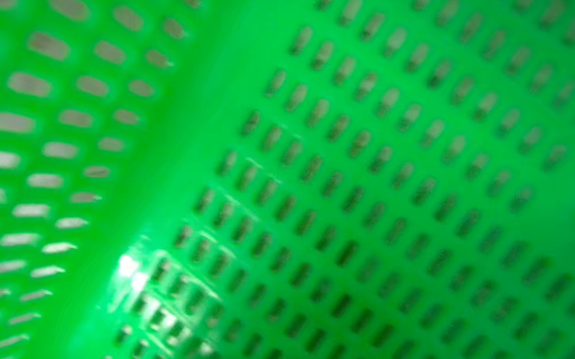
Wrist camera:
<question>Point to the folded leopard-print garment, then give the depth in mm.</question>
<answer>This image doesn't seem to have a folded leopard-print garment in it.</answer>
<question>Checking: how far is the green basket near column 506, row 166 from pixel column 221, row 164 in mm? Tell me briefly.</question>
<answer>About 70 millimetres.</answer>
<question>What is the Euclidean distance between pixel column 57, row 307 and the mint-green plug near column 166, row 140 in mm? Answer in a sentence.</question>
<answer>This image doesn't seem to have a mint-green plug in it.</answer>
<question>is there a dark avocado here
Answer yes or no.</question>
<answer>No.</answer>
